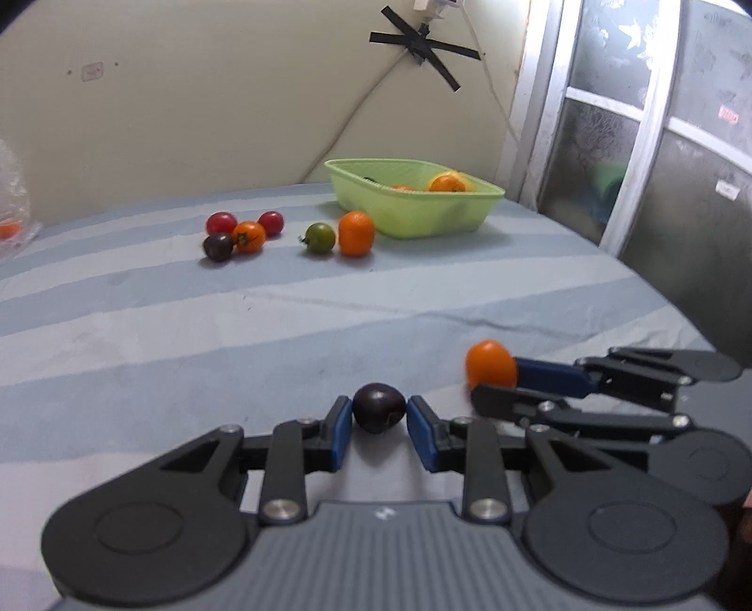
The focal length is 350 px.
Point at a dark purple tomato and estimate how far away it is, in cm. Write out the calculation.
Location: (378, 408)
Edge pixels: (364, 385), (392, 427)
Apparent size = sqrt((392 - 364)^2 + (427 - 385)^2) = 50 px
Real size: about 2.2 cm
Distance = focal length * real size / apparent size = 350 * 2.2 / 50 = 15.4 cm
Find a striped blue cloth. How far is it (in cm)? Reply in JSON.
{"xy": [329, 305], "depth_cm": 23.4}
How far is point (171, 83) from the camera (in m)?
0.32
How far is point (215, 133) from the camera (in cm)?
39.5
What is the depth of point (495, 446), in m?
0.09
